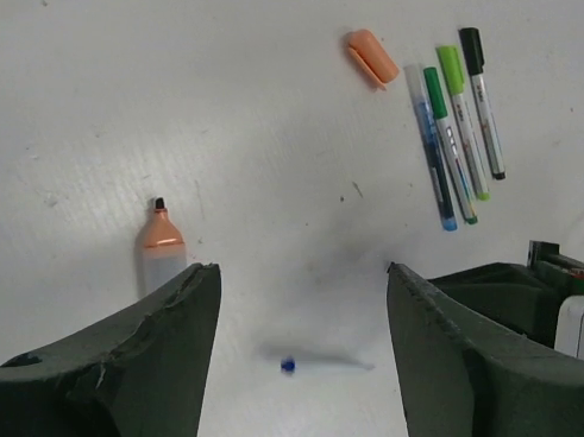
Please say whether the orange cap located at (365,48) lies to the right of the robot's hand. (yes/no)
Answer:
yes
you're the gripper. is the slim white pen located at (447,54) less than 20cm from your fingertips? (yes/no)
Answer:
no
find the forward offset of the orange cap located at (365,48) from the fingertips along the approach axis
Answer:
21.4cm
